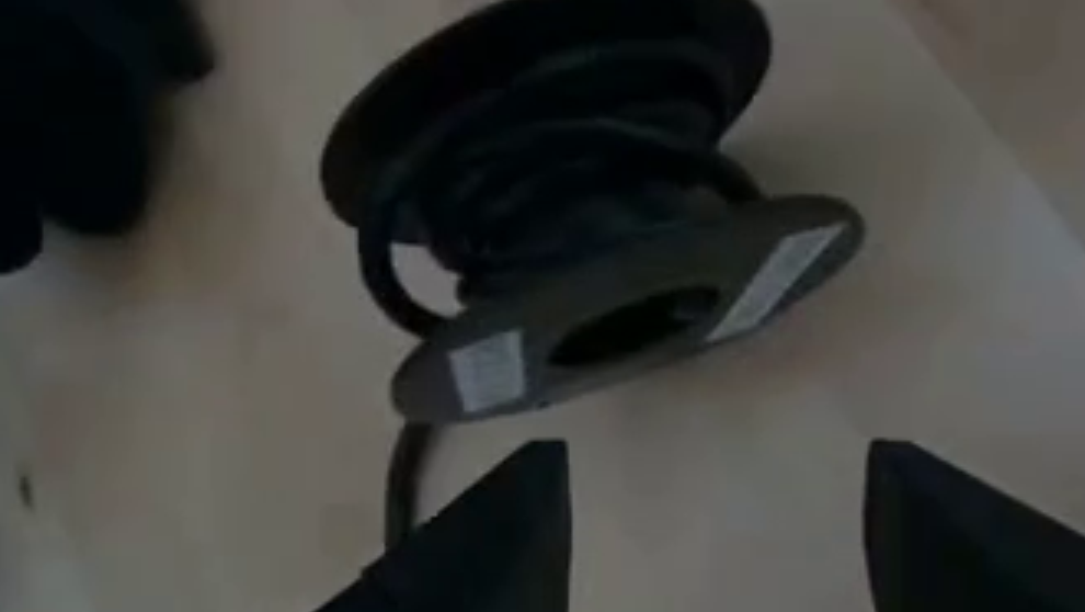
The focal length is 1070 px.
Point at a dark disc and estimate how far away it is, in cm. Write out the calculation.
Pixel: (632, 47)
Edges: (334, 129), (768, 33)
Apparent span = sqrt((768 - 334)^2 + (129 - 33)^2) = 444 px
True span ≈ 5.7 cm
Depth = focal length * true span / apparent span = 1070 * 5.7 / 444 = 13.7 cm
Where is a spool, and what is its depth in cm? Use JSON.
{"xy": [524, 159], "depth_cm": 12.6}
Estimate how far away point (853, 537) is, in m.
0.153
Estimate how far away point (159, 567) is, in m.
0.224
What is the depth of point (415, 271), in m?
0.199
